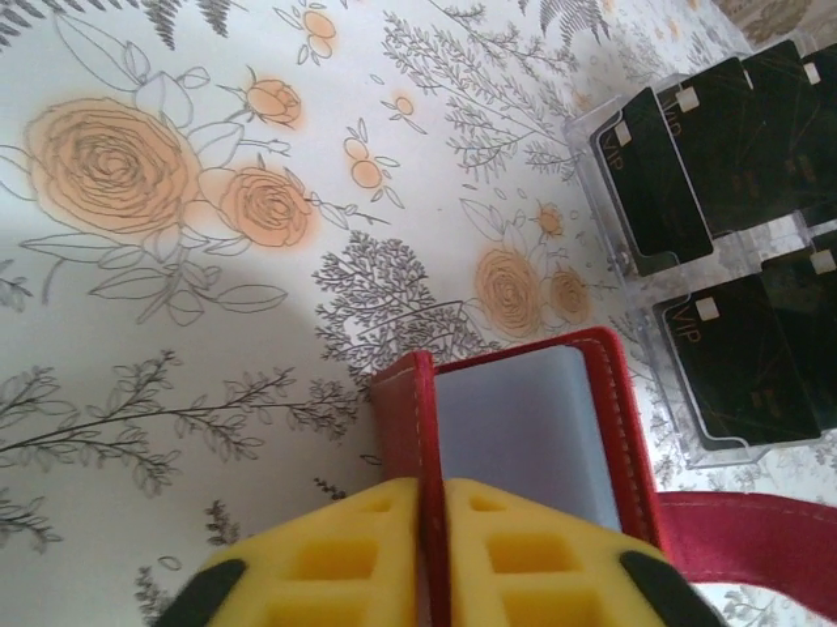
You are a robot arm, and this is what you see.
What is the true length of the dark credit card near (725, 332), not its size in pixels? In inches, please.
3.2 inches
